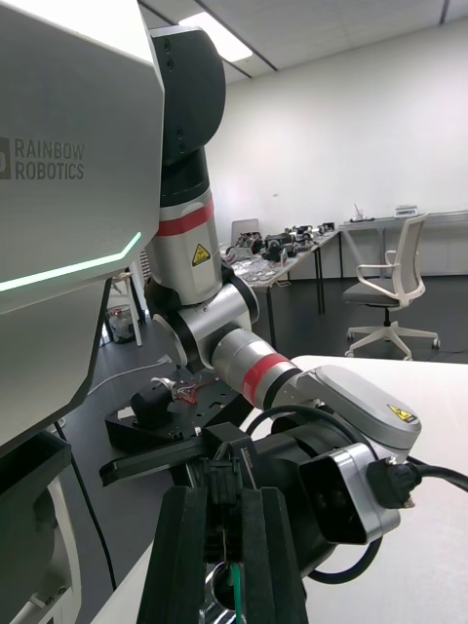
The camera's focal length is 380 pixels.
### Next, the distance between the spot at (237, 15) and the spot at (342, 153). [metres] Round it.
Roughly 1.80 metres in a straight line.

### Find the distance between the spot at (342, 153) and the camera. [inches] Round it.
Close to 173 inches.

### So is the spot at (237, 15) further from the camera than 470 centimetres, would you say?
no

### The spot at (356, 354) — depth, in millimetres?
Depth: 2856 millimetres.

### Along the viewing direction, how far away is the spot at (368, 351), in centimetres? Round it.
Maybe 286 centimetres.

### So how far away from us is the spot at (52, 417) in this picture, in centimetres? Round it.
It's roughly 26 centimetres from the lens.

